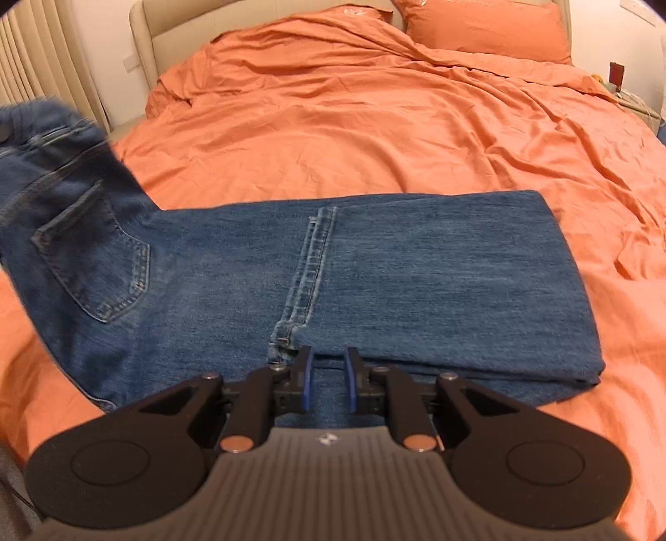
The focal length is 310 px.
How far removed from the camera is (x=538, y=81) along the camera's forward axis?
0.62m

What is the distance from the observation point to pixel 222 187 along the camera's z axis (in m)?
0.42

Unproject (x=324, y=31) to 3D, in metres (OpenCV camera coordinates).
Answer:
(-0.026, -0.796, 0.760)

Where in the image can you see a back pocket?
[96, 266]

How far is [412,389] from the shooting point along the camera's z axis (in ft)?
0.27

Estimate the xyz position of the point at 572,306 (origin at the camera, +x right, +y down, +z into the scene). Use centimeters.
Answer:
(20.3, 2.2, 20.5)

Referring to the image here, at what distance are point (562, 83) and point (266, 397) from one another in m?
1.08

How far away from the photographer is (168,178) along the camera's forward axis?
0.49 m

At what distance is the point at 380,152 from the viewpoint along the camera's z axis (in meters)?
0.41

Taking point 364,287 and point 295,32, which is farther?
point 295,32

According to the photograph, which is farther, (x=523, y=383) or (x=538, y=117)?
(x=538, y=117)

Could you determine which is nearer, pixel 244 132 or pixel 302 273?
pixel 302 273

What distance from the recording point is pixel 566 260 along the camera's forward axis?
23.6 cm

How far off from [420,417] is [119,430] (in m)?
0.07

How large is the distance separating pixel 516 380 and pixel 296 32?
1.08m

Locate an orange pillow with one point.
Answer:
(487, 25)

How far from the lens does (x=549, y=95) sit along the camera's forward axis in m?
0.54

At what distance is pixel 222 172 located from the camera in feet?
1.50

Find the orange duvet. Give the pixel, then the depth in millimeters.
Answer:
[374, 116], 475 millimeters

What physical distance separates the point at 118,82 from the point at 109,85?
0.08 meters
